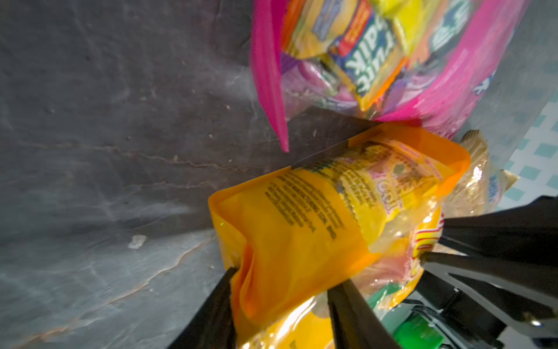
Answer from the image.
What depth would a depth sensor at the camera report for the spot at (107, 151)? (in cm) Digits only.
7.3

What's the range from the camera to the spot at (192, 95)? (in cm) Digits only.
8.0

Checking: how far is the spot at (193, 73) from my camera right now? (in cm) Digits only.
7.7

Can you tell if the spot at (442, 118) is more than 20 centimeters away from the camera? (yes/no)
no

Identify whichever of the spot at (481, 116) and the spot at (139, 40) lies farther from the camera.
spot at (481, 116)

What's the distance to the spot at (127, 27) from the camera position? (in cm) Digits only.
6.3

